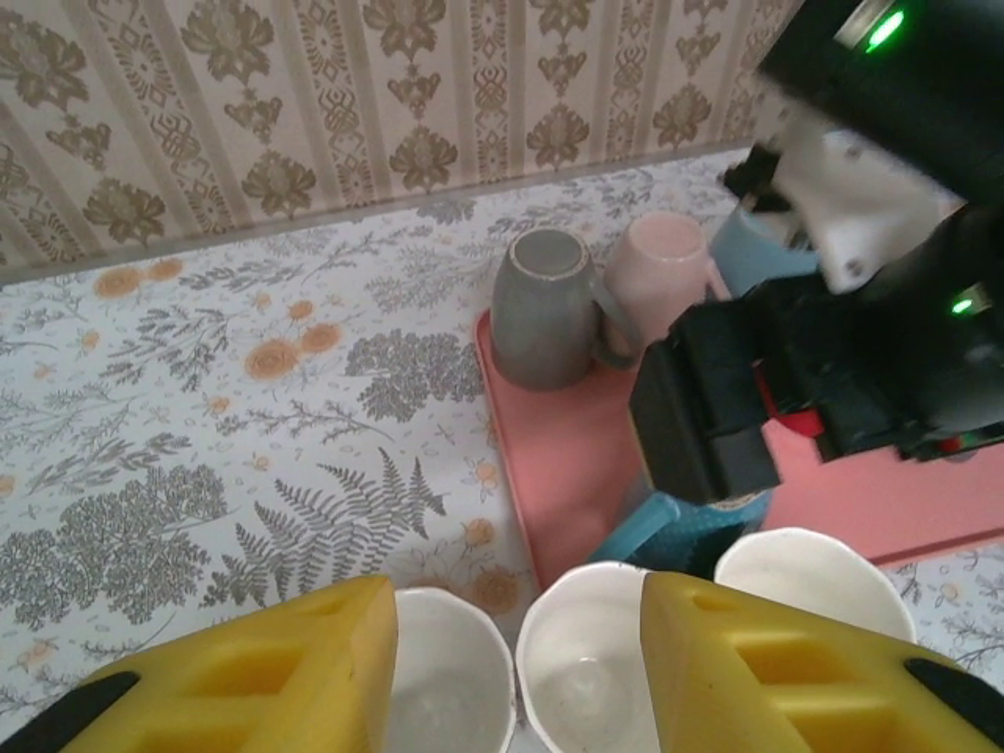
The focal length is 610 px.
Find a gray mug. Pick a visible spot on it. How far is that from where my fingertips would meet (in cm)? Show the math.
Where the fingertips would meet: at (519, 601), depth ≈ 9.4 cm
Gray mug: at (552, 298), depth ≈ 39.3 cm
Forward = object depth - fingertip depth = 39.3 - 9.4 = 29.9 cm
Right of the fingertips ≈ 2.7 cm
Down from the fingertips ≈ -8.5 cm
Total distance = sqrt(forward^2 + right^2 + down^2) = sqrt(29.9^2 + 2.7^2 + (-8.5)^2) = 31.2 cm
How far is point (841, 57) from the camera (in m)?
0.121
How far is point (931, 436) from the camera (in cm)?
18.4
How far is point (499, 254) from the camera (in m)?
0.554
